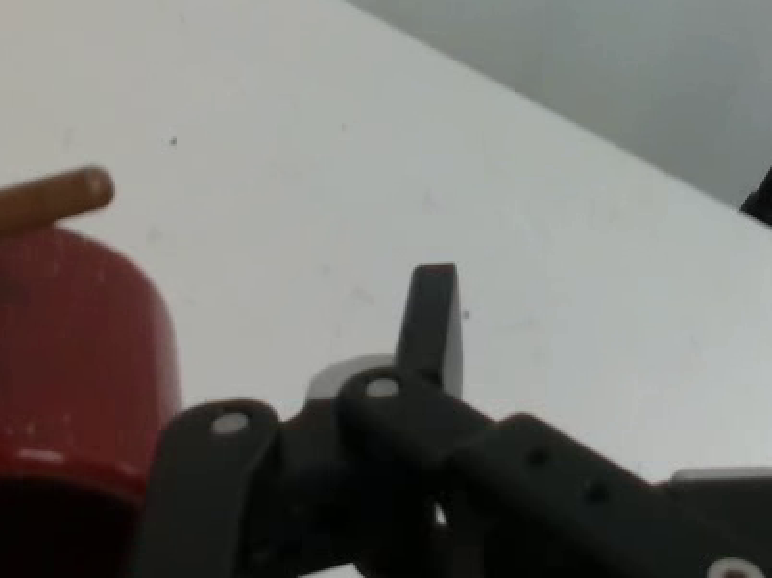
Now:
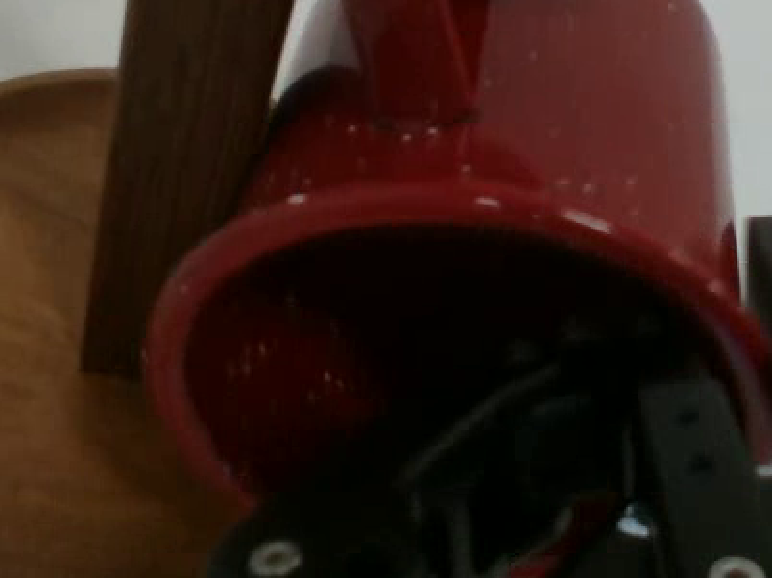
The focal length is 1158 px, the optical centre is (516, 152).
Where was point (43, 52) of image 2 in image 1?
out of view
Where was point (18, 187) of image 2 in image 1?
out of view
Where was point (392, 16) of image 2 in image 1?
out of view
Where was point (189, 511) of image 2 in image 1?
out of view
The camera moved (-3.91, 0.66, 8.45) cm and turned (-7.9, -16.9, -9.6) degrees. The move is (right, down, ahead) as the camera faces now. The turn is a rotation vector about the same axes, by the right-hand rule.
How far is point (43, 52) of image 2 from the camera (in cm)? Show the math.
In image 1: out of view, so can't triangulate
Depth ≈ 31.1 cm
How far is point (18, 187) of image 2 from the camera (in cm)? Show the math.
In image 1: out of view, so can't triangulate
Depth ≈ 26.6 cm
